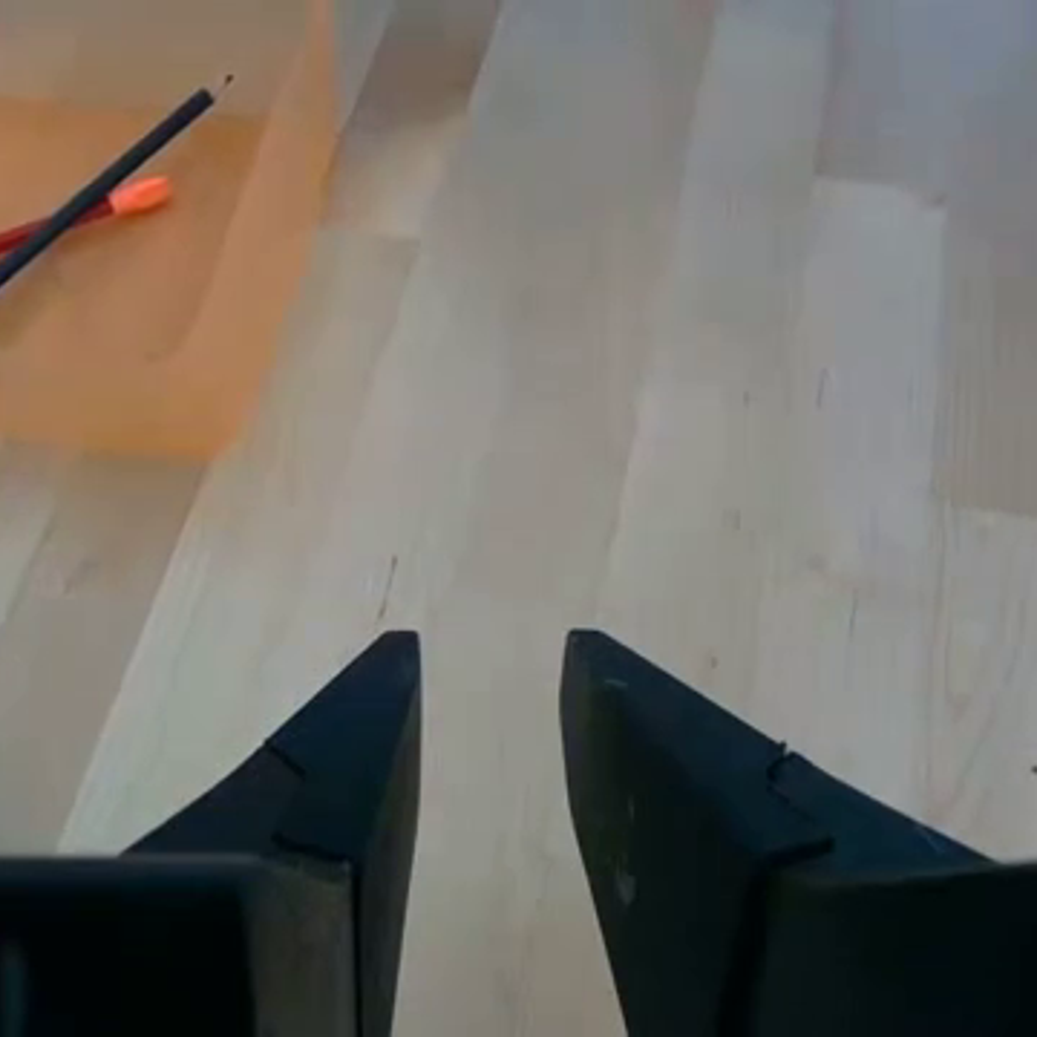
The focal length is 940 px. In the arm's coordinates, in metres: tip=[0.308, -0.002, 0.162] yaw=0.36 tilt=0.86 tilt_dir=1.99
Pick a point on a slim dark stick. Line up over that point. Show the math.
Slim dark stick: at (56, 229)
Where the gripper would land: (489, 894)
Offset right in the image ≈ -0.162 m
Offset up in the image ≈ 0.249 m
Image right, in the arm's axes = (cos(yaw), sin(yaw)) = (cos(0.36), sin(0.36)) = (0.936, 0.352)
Image up, in the arm's axes = (-sin(yaw), cos(yaw)) = (-0.352, 0.936)
Move = offset right * image right + offset up * image up = -0.162 * (0.936, 0.352) + 0.249 * (-0.352, 0.936) = (-0.239, 0.176) m
New position = tip + move = (0.308, -0.002) + (-0.239, 0.176) = (0.069, 0.174) m
Distance to move = sqrt((-0.239)^2 + 0.176^2) = 0.297 m
Lined up before the move (within 0.02 m)? 0.297 >= 0.02, so no
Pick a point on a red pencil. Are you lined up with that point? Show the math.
Red pencil: at (145, 197)
Where the gripper would land: (489, 894)
Offset right in the image ≈ -0.128 m
Offset up in the image ≈ 0.265 m
Image right, in the arm's axes = (cos(yaw), sin(yaw)) = (cos(0.36), sin(0.36)) = (0.936, 0.352)
Image up, in the arm's axes = (-sin(yaw), cos(yaw)) = (-0.352, 0.936)
Move = offset right * image right + offset up * image up = -0.128 * (0.936, 0.352) + 0.265 * (-0.352, 0.936) = (-0.213, 0.203) m
New position = tip + move = (0.308, -0.002) + (-0.213, 0.203) = (0.095, 0.201) m
Distance to move = sqrt((-0.213)^2 + 0.203^2) = 0.294 m
Lined up (within 0.02 m)? 0.294 >= 0.02, so no
